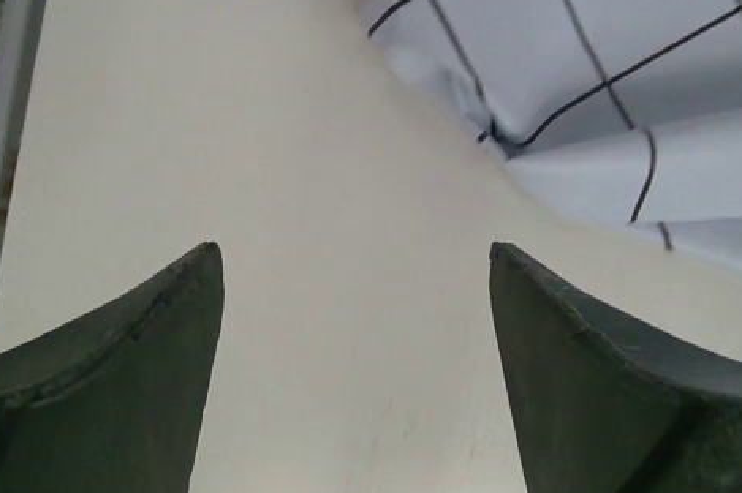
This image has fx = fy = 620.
Sideways, where's the white checkered cloth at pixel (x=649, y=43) compared to the fingertips? Roughly is fine. Reply in plain English.
Best guess: 0.15 metres right.
What forward advance puts the fingertips level with the white checkered cloth? Roughly is fine. Reply in plain English.
Around 0.17 metres to go.
